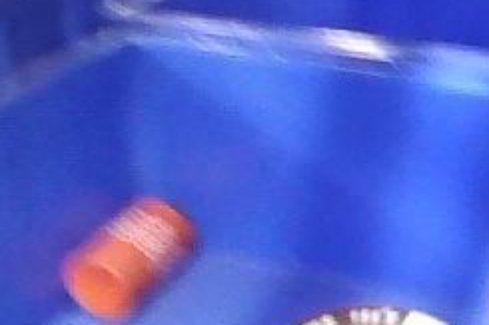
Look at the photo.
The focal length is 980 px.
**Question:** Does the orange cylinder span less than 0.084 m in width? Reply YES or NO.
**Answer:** YES.

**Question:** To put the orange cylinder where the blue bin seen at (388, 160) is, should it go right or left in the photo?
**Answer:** Right.

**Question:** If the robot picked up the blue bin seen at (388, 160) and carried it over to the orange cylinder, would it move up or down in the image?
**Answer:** Down.

